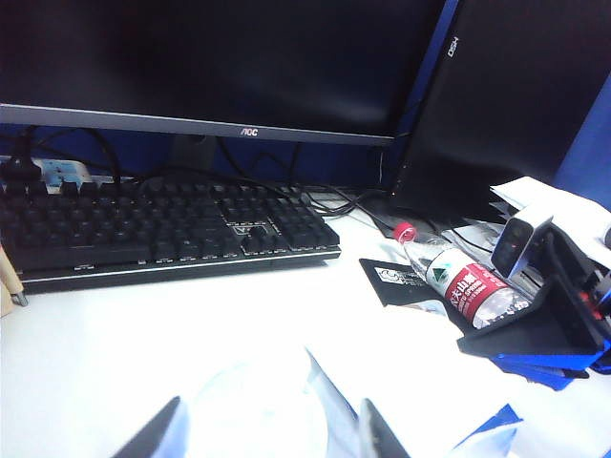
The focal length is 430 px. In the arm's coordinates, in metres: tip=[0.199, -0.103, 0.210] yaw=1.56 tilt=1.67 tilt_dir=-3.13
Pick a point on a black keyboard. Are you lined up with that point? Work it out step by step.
Black keyboard: at (162, 230)
Going straight down, the gripper lands: below the picture
Offset right in the picture ≈ -0.120 m
Offset up in the picture ≈ 0.344 m
Picture right, in the arm's axes = (cos(yaw), sin(yaw)) = (cos(1.56), sin(1.56)) = (0.011, 1.000)
Picture up, in the arm's axes = (-sin(yaw), cos(yaw)) = (-1.000, 0.011)
Move = offset right × picture right + offset up × picture up = -0.120 × (0.011, 1.000) + 0.344 × (-1.000, 0.011) = (-0.345, -0.116) m
Goal = tip + move = (0.199, -0.103) + (-0.345, -0.116) = (-0.146, -0.219) m
Length of the move = √((-0.345)² + (-0.116)²) = 0.364 m
Lined up (within 0.02 m)? 0.364 ≥ 0.02, so no
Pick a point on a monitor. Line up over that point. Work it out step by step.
Monitor: at (210, 68)
Going straight down, the gripper lands: below the picture
Offset right in the picture ≈ -0.108 m
Offset up in the picture ≈ 0.412 m
Picture right, in the arm's axes = (cos(yaw), sin(yaw)) = (cos(1.56), sin(1.56)) = (0.011, 1.000)
Picture up, in the arm's axes = (-sin(yaw), cos(yaw)) = (-1.000, 0.011)
Move = offset right × picture right + offset up × picture up = -0.108 × (0.011, 1.000) + 0.412 × (-1.000, 0.011) = (-0.413, -0.103) m
Goal = tip + move = (0.199, -0.103) + (-0.413, -0.103) = (-0.214, -0.206) m
Length of the move = √((-0.413)² + (-0.103)²) = 0.426 m
Lined up to begin with (within 0.02 m)? 0.426 ≥ 0.02, so no
